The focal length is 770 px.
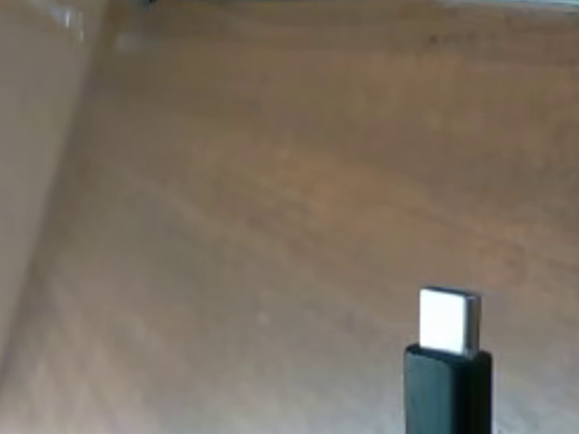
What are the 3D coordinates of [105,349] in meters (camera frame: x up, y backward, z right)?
(-0.086, -0.523, -0.113)

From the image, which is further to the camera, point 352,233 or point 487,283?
point 352,233

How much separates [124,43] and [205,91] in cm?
21.5

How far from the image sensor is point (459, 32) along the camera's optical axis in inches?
10.64

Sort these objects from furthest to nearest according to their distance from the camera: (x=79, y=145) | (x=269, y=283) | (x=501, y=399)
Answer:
(x=79, y=145) > (x=269, y=283) > (x=501, y=399)

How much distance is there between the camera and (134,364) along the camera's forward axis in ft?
1.538

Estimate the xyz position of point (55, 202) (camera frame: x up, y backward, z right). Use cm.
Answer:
(1.1, -73.7, -19.8)

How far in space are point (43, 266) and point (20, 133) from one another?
121 mm

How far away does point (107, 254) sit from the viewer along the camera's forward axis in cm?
56.7

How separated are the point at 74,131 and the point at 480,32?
0.542m

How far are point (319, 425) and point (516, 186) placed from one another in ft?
0.394

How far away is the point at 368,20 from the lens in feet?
1.084

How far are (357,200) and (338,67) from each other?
7.2 centimetres

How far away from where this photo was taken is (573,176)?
0.205 metres

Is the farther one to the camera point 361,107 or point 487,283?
point 361,107

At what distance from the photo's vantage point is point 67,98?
0.755 metres

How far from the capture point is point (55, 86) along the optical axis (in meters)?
0.750

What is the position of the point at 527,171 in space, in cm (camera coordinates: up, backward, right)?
(1.4, -22.1, 7.1)

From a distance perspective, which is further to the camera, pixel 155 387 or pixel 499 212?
pixel 155 387

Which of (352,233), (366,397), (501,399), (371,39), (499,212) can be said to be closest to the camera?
(501,399)

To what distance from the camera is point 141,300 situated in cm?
48.9

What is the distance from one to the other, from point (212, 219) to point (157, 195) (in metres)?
0.096

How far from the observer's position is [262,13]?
43.6cm
